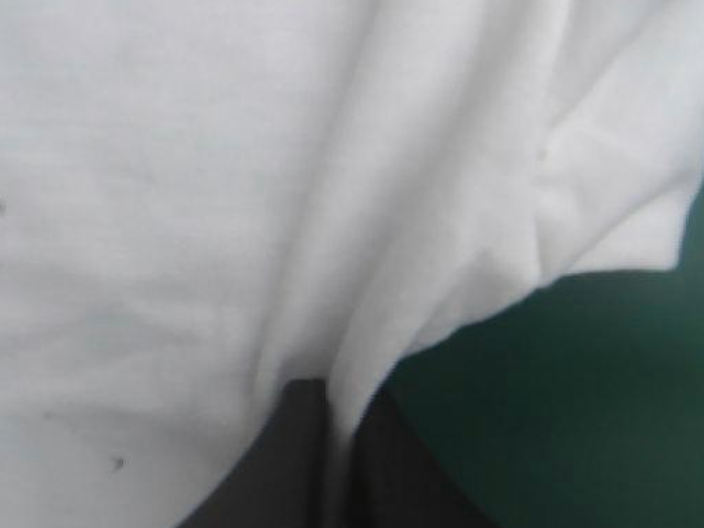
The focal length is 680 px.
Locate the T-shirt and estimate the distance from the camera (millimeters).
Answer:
(165,200), 111 millimeters

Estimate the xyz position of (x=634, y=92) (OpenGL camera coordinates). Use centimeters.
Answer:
(4.1, 2.5, -10.1)

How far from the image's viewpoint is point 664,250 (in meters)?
0.109

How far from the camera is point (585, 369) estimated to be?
0.381 feet

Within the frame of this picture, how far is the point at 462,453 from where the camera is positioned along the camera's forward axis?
0.404ft

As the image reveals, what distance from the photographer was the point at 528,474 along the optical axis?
123 millimetres

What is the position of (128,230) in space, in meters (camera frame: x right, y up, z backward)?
(-0.037, 0.006, -0.112)

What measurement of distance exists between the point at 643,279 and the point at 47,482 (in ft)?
0.366

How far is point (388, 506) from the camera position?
0.266 feet

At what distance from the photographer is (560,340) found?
11.5 centimetres

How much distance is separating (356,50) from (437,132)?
1.7 centimetres

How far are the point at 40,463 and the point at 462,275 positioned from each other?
0.085 meters

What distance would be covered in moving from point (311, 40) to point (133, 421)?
7.3cm

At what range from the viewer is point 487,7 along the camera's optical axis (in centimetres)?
9.8

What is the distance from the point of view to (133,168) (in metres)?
0.110
